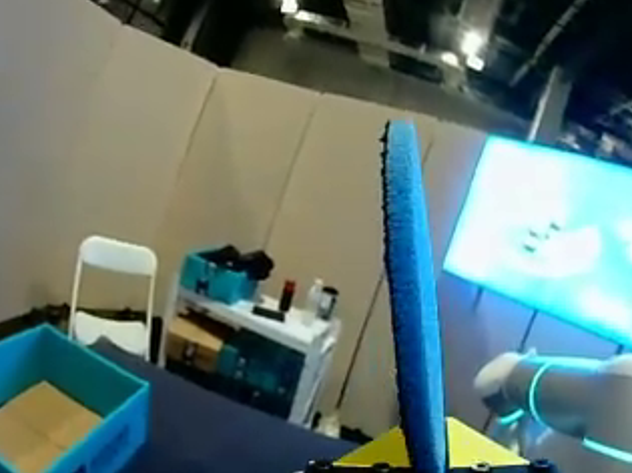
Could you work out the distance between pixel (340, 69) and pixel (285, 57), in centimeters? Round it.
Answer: They're about 105 cm apart.
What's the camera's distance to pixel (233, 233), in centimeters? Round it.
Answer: It's 266 cm away.
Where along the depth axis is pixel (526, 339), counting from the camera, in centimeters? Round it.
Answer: The depth is 189 cm.
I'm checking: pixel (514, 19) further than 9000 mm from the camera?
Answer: No
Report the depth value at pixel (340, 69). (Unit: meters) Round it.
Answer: It's roughly 7.00 m from the lens.
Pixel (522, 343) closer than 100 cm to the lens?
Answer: No
